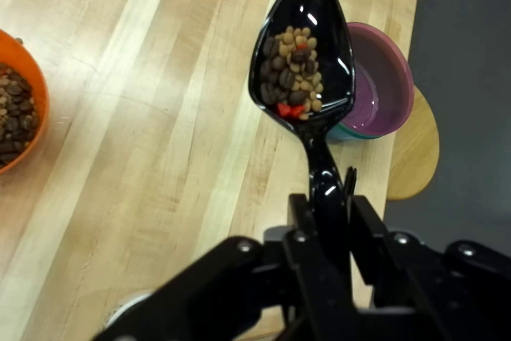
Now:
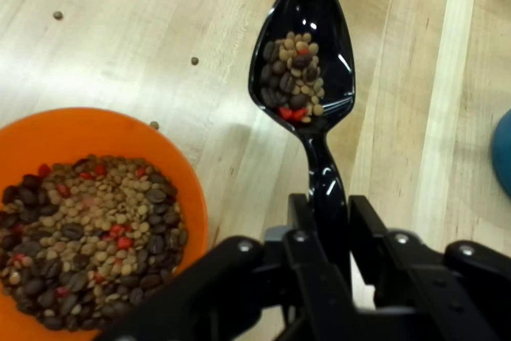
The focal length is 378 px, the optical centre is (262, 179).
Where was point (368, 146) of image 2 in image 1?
[202, 76]
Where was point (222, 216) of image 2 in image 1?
[75, 116]
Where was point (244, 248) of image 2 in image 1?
on the gripper
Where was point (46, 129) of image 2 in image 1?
out of view
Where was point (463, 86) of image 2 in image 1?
hidden
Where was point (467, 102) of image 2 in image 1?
hidden
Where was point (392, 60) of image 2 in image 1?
[229, 13]
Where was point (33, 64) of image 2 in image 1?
out of view
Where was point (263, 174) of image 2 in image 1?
[111, 88]
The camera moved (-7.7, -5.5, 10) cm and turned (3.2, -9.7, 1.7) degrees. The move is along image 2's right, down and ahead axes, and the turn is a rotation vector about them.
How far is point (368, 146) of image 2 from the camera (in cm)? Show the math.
Match in image 1: (202, 76)
Lens distortion: small
With the camera's turn undone = (202, 76) rotated by (-3.2, 9.7, -1.7) degrees = (264, 100)
Disparity in x = 264 - 368 = -104 px
Pixels from centre = 264 - 262 = 2 px
Depth = (focal length × move right - pixels from centre × move ahead) / disparity = (378 × (-7.7) - 2 × 10) / (-104) = (-2910.6 - 20) / (-104) = -2930.6 / (-104) = 28.2 cm
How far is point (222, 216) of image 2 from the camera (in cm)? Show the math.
Match in image 1: (75, 116)
Lens distortion: small
With the camera's turn undone = (75, 116) rotated by (-3.2, 9.7, -1.7) degrees = (149, 145)
Disparity in x = 149 - 222 = -73 px
Pixels from centre = 149 - 262 = -113 px
Depth = (focal length × move right - pixels from centre × move ahead) / disparity = (378 × (-7.7) - (-113) × 10) / (-73) = (-2910.6 - (-1130)) / (-73) = -1780.6 / (-73) = 24.4 cm
